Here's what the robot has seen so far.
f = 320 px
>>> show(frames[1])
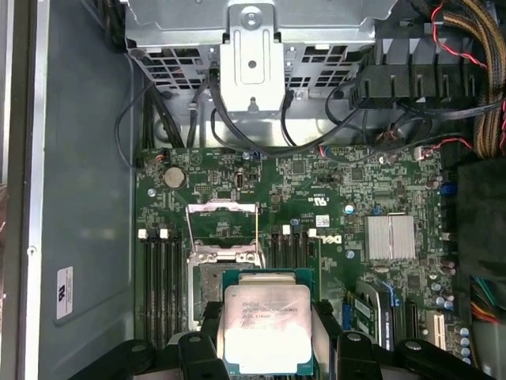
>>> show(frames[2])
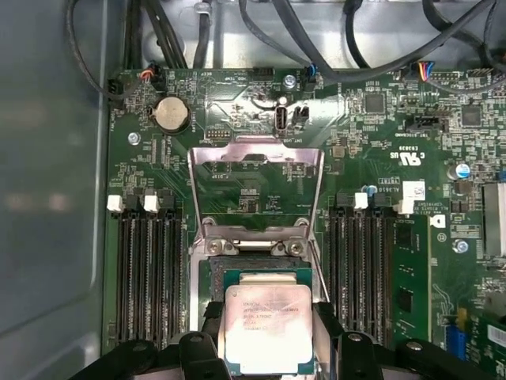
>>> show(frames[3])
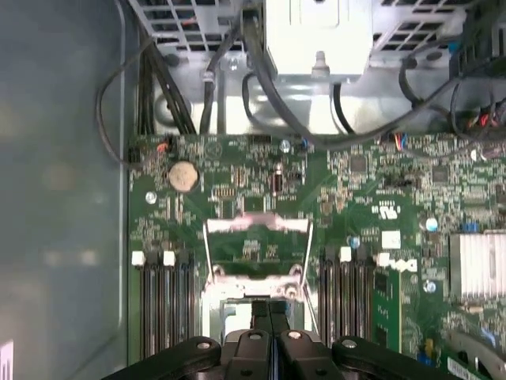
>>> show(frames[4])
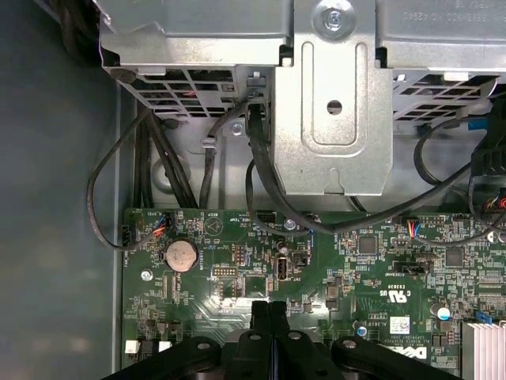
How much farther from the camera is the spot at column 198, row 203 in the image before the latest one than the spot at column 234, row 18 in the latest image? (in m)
0.092
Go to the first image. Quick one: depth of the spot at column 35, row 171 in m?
0.164
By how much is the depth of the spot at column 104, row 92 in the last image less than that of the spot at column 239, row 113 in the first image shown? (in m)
0.053
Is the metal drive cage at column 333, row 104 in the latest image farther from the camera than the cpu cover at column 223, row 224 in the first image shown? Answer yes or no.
No
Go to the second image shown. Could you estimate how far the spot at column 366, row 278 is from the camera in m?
0.180
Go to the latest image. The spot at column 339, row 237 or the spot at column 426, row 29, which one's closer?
spot at column 426, row 29
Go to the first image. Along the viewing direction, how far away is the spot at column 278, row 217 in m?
0.308
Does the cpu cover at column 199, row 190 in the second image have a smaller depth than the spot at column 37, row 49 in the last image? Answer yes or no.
No
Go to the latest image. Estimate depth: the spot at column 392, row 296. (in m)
0.206
